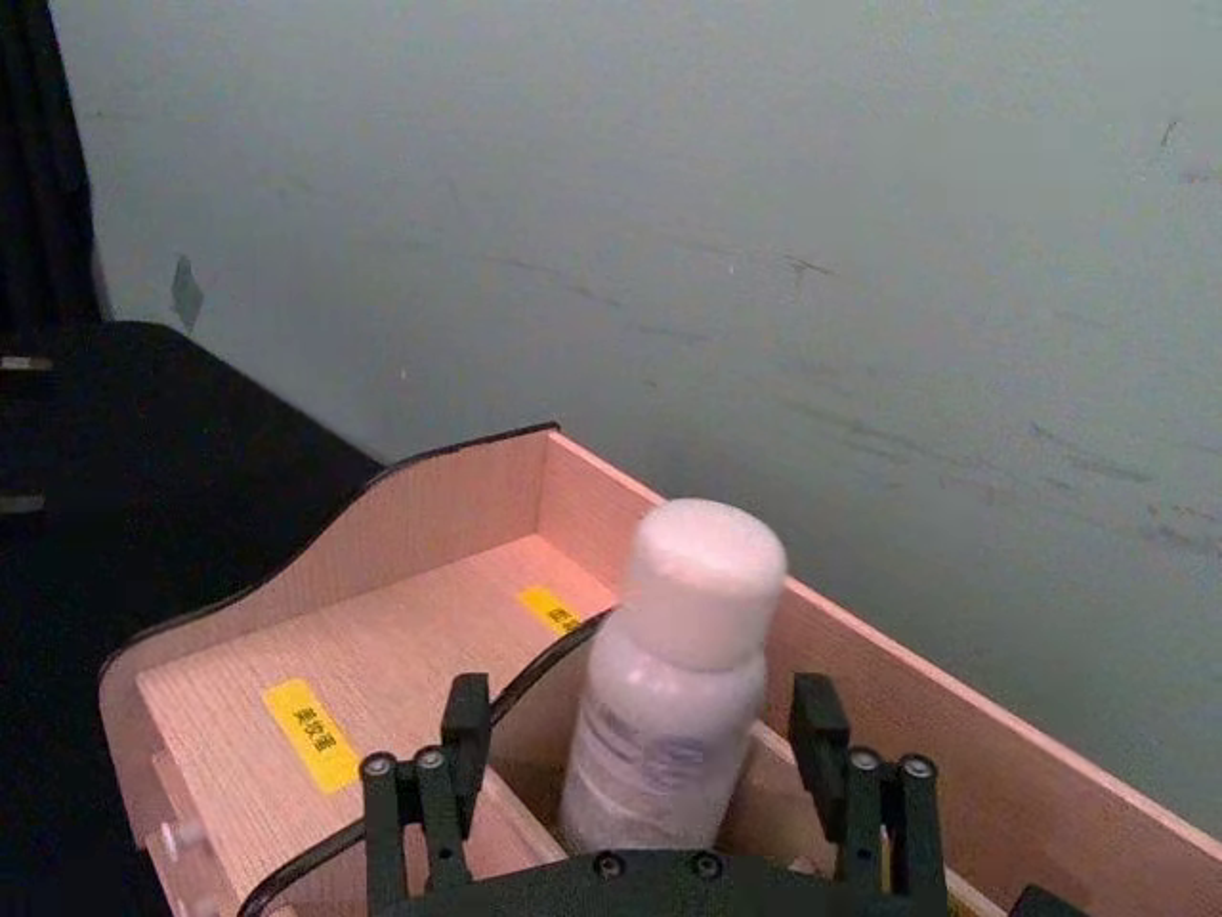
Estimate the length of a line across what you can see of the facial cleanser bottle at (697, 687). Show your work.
Actual span ≈ 4.2 cm
Edges: (586, 664), (761, 701)
Span in the image = √((761 - 586)² + (701 - 664)²) = 179 px
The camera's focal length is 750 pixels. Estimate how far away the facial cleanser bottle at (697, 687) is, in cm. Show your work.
Depth = focal length · actual span / span in the image = 750 · 4.2 / 179 = 17.6 cm
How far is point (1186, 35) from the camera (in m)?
0.219
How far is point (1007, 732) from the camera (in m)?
0.209
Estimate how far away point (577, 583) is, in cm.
33.0
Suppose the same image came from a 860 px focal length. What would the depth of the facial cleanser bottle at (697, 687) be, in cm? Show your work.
Depth = focal length · actual span / span in the image = 860 · 4.2 / 179 = 20.2 cm
